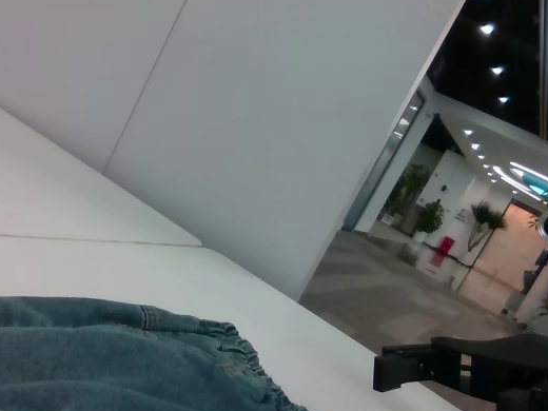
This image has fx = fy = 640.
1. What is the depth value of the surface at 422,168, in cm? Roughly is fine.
538 cm
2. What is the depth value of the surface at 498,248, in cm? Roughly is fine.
519 cm
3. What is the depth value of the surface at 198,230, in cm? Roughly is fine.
103 cm
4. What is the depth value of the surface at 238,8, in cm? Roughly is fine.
103 cm
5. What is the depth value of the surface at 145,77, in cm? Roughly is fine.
108 cm
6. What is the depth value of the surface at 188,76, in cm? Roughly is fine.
105 cm
